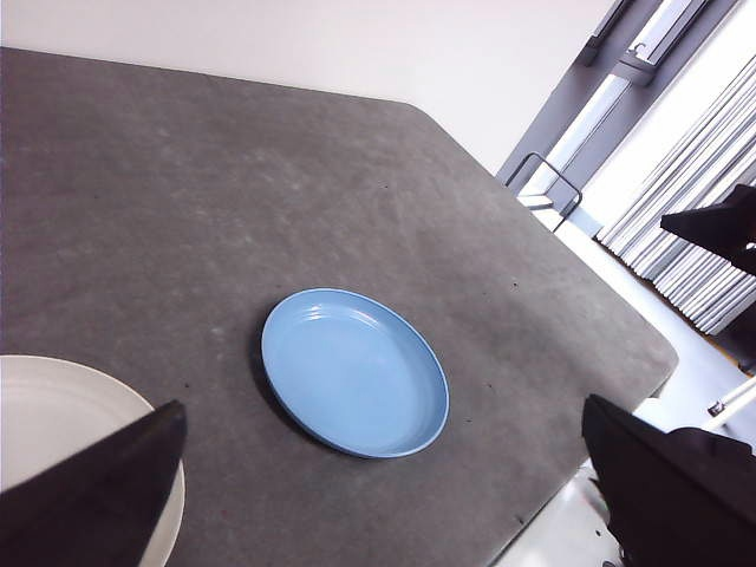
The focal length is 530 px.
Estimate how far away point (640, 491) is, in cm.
9.8
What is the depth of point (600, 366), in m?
0.793
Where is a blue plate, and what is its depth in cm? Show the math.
Pixel: (356, 372)
Opposite edges: (270, 312), (438, 437)
Size in pixels = √((438 - 270)² + (437 - 312)²) = 209 px
Actual size ≈ 19.9 cm
Distance = focal length · actual size / size in pixels = 530 · 19.9 / 209 = 50.5 cm
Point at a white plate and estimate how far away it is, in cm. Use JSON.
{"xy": [59, 427], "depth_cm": 37.8}
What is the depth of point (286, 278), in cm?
60.2
